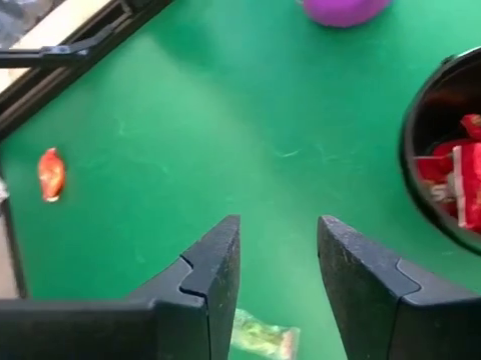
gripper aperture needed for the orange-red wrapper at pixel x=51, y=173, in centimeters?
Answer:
3.8
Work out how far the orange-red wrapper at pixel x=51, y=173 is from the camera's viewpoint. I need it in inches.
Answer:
18.8
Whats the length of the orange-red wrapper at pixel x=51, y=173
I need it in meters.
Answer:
0.081
